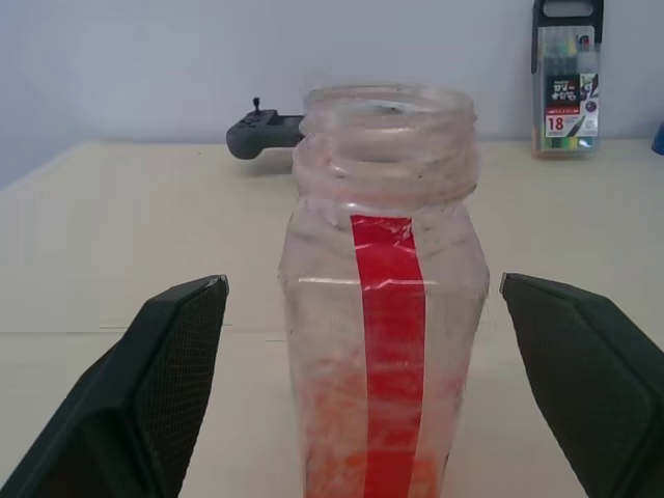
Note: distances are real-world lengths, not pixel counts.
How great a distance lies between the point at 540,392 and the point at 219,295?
0.07 metres

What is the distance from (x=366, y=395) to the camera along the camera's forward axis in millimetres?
97

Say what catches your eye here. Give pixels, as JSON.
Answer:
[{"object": "uncapped bottle", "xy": [383, 301]}]

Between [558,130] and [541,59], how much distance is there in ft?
0.29

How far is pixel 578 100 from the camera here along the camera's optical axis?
488mm

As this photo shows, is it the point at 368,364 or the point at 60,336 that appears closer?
the point at 368,364

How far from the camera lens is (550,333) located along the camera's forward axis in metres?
0.08

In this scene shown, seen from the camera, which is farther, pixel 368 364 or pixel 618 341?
pixel 368 364

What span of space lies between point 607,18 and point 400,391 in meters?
0.62

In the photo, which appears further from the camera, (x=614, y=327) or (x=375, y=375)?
(x=375, y=375)

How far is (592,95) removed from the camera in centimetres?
48.7

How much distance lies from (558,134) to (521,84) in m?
0.10

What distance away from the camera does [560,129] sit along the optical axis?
0.49m

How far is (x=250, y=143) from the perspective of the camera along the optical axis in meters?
0.45

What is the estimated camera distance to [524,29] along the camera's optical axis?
1.693 ft

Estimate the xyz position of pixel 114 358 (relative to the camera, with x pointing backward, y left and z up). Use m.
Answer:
(-0.063, 0.034, -0.017)

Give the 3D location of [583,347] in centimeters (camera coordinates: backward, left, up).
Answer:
(-7.0, -4.4, -1.7)

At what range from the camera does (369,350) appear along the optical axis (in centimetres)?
9.3
